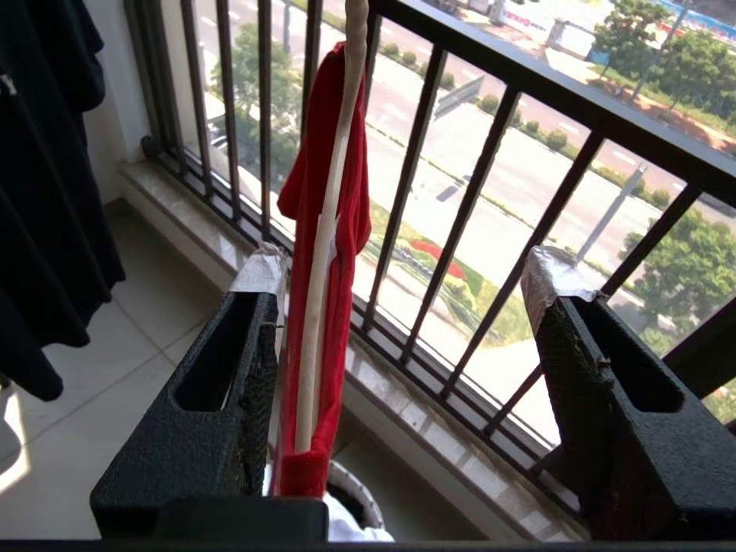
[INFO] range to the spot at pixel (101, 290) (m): 0.870
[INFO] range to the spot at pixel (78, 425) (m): 1.305
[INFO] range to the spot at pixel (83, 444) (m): 1.277
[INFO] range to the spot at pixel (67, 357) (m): 1.411
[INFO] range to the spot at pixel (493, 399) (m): 1.221
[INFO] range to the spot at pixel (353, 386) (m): 1.303
